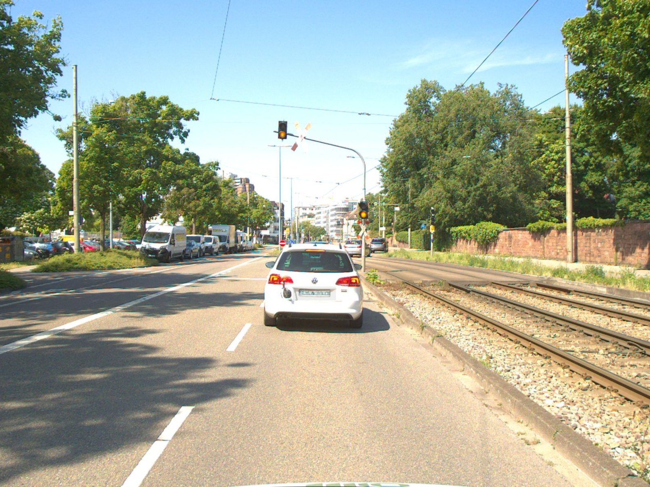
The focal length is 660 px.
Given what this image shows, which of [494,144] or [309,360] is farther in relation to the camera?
[494,144]

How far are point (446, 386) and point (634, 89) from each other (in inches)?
713

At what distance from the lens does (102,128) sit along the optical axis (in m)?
40.7

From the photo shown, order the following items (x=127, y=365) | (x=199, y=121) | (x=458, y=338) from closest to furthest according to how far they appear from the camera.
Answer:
(x=127, y=365) → (x=458, y=338) → (x=199, y=121)

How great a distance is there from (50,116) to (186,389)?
72.0 feet

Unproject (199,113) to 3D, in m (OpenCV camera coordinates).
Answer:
(-9.73, -9.63, 50.80)

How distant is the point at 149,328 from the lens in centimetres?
1105

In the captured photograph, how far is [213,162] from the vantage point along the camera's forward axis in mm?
71605

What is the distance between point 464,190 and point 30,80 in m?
51.8

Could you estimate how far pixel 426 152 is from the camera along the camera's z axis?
7373 centimetres

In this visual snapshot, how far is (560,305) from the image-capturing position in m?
15.2

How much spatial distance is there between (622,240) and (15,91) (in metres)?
26.2

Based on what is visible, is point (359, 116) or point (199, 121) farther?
point (199, 121)

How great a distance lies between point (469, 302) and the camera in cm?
1654

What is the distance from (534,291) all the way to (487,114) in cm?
5218

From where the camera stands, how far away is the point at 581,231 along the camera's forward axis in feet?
116

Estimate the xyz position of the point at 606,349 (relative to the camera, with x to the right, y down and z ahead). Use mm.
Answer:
(4075, 1463, 9508)

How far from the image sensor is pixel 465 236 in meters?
61.6

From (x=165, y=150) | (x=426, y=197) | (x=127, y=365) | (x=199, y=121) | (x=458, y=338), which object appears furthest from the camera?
(x=426, y=197)

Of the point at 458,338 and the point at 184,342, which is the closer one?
the point at 184,342

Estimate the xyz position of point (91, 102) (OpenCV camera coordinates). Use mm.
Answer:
(-14493, -8313, 40610)

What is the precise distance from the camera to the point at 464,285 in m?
22.5

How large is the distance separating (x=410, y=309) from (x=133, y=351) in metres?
6.86
